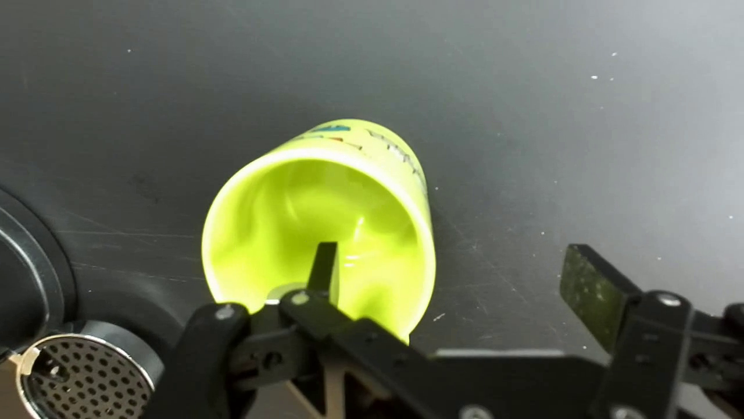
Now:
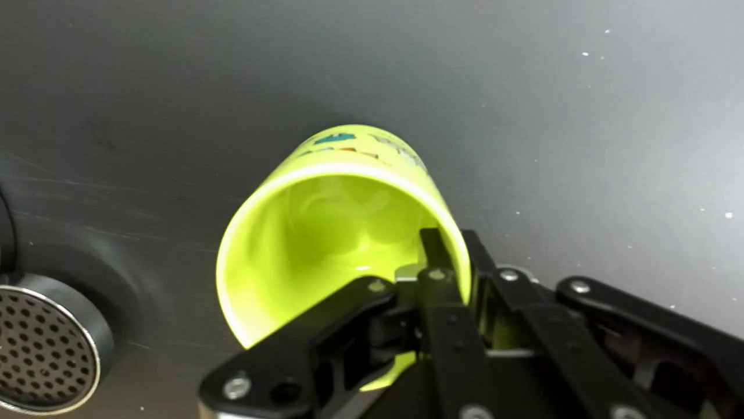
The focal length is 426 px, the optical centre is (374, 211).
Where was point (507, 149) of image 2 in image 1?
[527, 172]
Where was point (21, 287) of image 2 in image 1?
[84, 334]
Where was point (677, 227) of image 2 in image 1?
[706, 235]
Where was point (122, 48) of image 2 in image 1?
[161, 110]
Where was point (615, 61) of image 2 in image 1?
[626, 81]
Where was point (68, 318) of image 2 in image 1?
[127, 360]
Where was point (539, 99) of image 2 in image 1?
[553, 123]
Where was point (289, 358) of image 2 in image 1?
on the gripper
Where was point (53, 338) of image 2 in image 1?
[115, 380]
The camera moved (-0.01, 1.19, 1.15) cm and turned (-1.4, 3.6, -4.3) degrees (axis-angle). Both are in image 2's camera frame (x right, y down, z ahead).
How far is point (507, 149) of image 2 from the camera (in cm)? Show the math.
Same point in image 1: (527, 172)
Lens distortion: small
Corrected for the turn = (527, 172) rotated by (1.4, -3.6, 4.3) degrees = (501, 173)
Parallax in y = 173 − 149 = 24 px
Pixels from centre = 173 − 211 = -38 px
Depth = (focal length × move down − pixels from centre × move ahead) / parallax = (426 × 1.19 − (-38) × 1.15) / 24 = (506.94 − (-43.7)) / 24 = 550.64 / 24 = 22.9 cm
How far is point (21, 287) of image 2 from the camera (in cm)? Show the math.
Same point in image 1: (84, 334)
Lens distortion: small
Corrected for the turn = (84, 334) rotated by (1.4, -3.6, 4.3) degrees = (37, 304)
Parallax in y = 304 − 287 = 17 px
Pixels from centre = 304 − 211 = 93 px
Depth = (focal length × move down − pixels from centre × move ahead) / parallax = (426 × 1.19 − 93 × 1.15) / 17 = (506.94 − 106.95) / 17 = 399.99 / 17 = 23.5 cm
